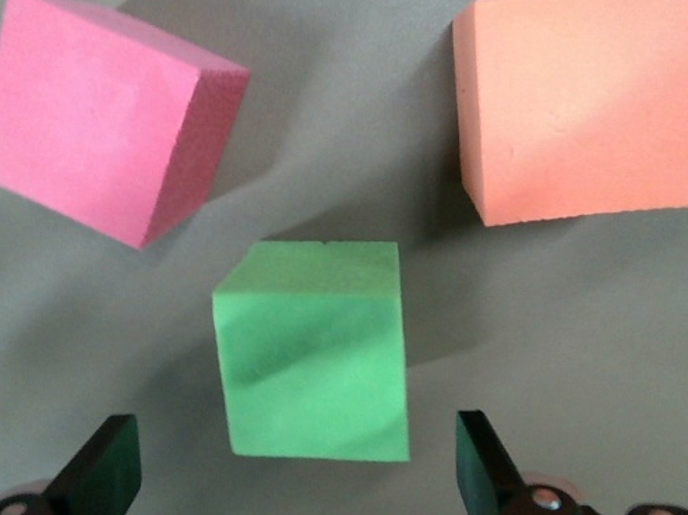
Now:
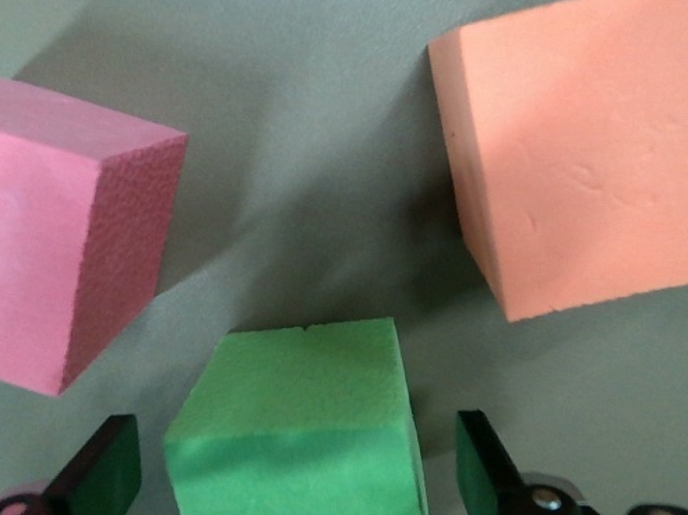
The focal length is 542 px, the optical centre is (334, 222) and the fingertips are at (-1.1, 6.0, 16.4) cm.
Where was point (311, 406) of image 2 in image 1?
[329, 283]
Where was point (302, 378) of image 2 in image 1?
[322, 269]
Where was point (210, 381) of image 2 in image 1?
[248, 265]
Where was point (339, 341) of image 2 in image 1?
[352, 251]
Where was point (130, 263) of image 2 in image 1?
[197, 163]
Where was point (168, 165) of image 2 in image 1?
[234, 91]
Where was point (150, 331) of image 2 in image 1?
[198, 230]
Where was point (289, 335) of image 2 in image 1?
[311, 245]
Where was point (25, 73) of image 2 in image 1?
[127, 5]
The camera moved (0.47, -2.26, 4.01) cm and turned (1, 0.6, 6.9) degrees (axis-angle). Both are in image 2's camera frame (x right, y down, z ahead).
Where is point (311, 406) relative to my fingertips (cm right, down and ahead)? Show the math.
In image 1: (329, 283)
Lens distortion: small
Without the rotation = (329, 283) rotated by (-1, -0.6, -6.9) degrees = (331, 293)
Disparity in y = 293 - 406 = -113 px
Pixels from centre = 293 - 222 = 71 px
Depth = (focal length · move down - pixels from centre · move ahead) / disparity = (542 · (-2.26) - 71 · 4.01) / (-113) = (-1224.92 - 284.71) / (-113) = -1509.63 / (-113) = 13.4 cm
Right of the camera = (x - centre x) · depth / focal length = (311 - 334) · 13.4 / 542 = -0.6 cm
Down from the camera = (y - centre y) · depth / focal length = (406 - 222) · 13.4 / 542 = 4.5 cm
Offset = (right, down, depth) - fingertips = (-0.6, 4.5, 13.4) - (-1.1, 6.0, 16.4) = (0.5, -1.5, -3.0) cm
If I closed now, would that point be between the fingertips? maybe
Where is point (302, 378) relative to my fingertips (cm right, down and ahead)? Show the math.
In image 1: (322, 269)
Lens distortion: small
Without the rotation = (322, 269) rotated by (-1, -0.6, -6.9) degrees = (323, 280)
Disparity in y = 280 - 378 = -98 px
Pixels from centre = 280 - 222 = 58 px
Depth = (focal length · move down - pixels from centre · move ahead) / disparity = (542 · (-2.26) - 58 · 4.01) / (-98) = (-1224.92 - 232.58) / (-98) = -1457.5 / (-98) = 14.9 cm
Right of the camera = (x - centre x) · depth / focal length = (302 - 334) · 14.9 / 542 = -0.9 cm
Down from the camera = (y - centre y) · depth / focal length = (378 - 222) · 14.9 / 542 = 4.3 cm
Offset = (right, down, depth) - fingertips = (-0.9, 4.3, 14.9) - (-1.1, 6.0, 16.4) = (0.2, -1.7, -1.5) cm
If I closed now, would that point be between the fingertips? no
